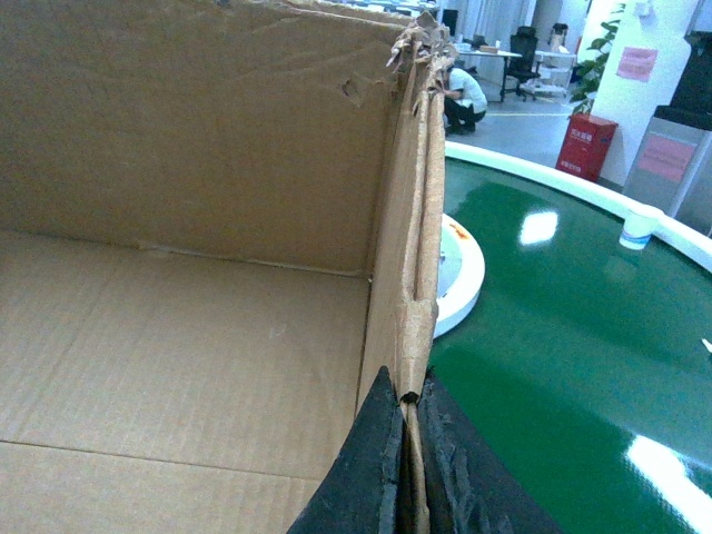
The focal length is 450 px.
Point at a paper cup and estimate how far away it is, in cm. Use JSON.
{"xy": [641, 221], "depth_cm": 94.2}
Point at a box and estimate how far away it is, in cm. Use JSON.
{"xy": [220, 167], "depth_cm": 27.1}
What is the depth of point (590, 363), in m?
0.637
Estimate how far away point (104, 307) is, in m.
0.307
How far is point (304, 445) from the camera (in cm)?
25.7
